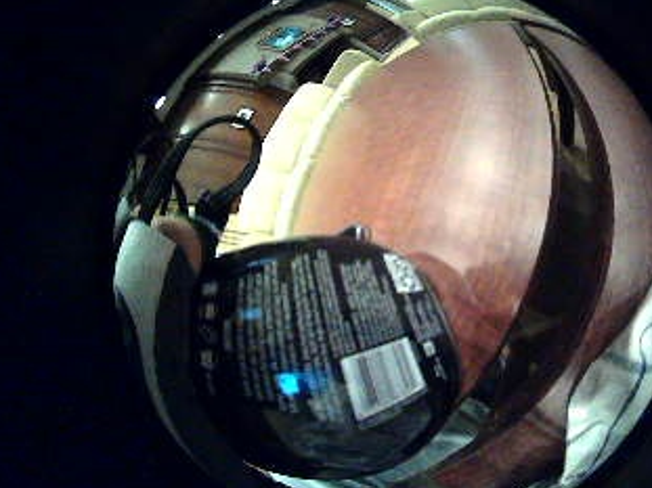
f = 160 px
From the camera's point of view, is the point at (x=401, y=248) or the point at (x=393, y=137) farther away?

point at (x=393, y=137)

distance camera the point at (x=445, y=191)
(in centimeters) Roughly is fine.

10

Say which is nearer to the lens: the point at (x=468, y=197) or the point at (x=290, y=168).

point at (x=468, y=197)

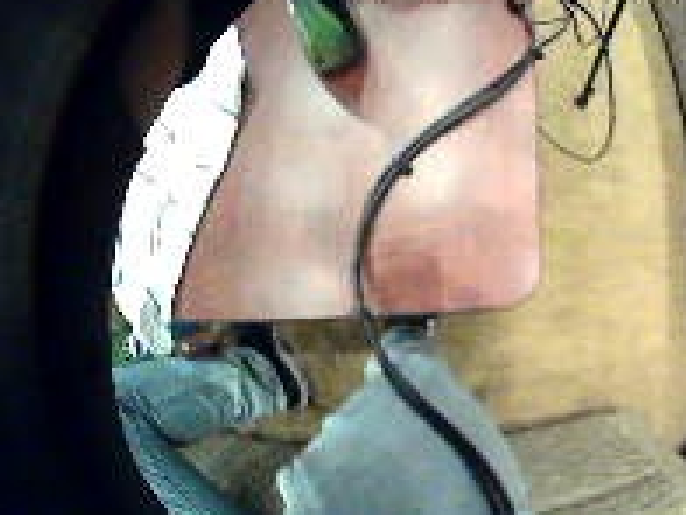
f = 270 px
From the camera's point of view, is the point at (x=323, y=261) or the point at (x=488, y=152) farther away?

point at (x=323, y=261)

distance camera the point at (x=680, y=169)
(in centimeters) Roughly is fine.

34

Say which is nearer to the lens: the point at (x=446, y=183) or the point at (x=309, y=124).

point at (x=446, y=183)

